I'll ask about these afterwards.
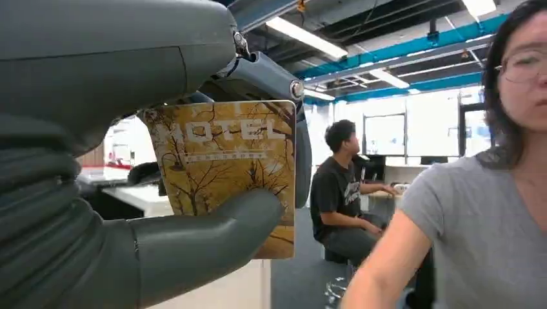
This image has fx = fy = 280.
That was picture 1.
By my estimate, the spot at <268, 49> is 4.11 meters from the camera.
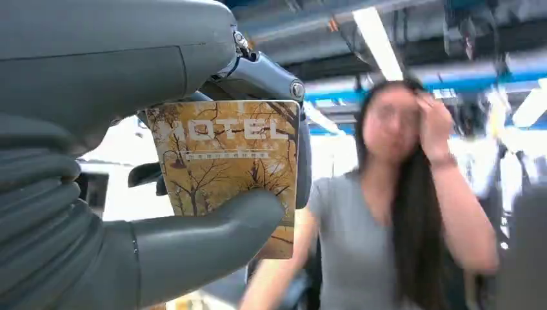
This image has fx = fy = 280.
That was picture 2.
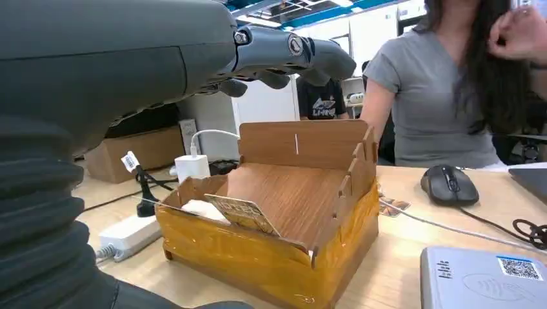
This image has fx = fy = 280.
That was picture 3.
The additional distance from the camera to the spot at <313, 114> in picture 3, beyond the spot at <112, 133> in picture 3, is 1.39 meters.
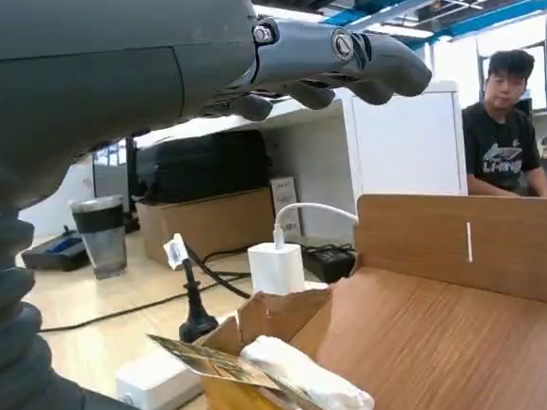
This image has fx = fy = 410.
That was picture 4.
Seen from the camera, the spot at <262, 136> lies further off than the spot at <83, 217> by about 0.13 meters.
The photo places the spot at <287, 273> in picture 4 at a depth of 0.38 meters.
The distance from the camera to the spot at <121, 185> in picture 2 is 0.47 meters.
